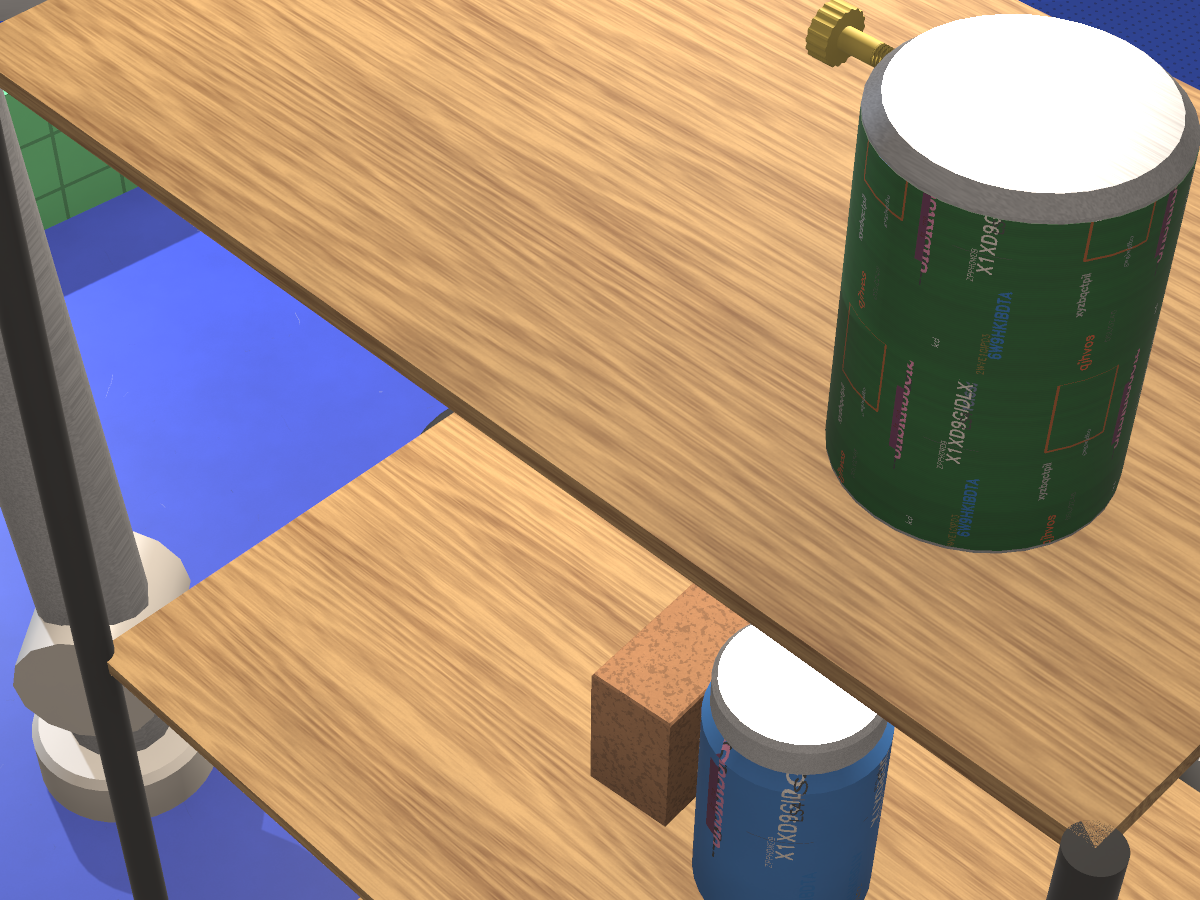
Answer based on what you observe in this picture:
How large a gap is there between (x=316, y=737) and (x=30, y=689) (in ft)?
1.042

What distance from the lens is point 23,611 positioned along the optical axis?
4.293 ft

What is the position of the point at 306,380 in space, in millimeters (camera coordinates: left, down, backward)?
(186, -44, -1448)

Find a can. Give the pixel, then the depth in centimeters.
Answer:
[1003, 277], 48.9 centimeters

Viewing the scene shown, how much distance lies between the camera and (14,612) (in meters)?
1.308

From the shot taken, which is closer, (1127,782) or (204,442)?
(1127,782)

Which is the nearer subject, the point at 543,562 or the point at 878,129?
the point at 878,129

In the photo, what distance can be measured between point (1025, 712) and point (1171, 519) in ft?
0.246

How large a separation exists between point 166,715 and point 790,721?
0.883 ft

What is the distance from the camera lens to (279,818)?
850 millimetres

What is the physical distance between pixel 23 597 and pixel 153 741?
168 millimetres

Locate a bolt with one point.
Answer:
[842, 36]

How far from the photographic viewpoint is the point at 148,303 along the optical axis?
1.500m

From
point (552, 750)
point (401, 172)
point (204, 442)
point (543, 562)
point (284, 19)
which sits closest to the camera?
point (401, 172)

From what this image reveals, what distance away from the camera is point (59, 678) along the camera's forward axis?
1132 millimetres

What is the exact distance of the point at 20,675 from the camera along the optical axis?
3.716ft

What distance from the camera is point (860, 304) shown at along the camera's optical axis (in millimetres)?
524

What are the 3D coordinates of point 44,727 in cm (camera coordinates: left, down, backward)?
(29.2, 14.6, -120.5)

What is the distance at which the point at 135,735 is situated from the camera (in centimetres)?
118.5
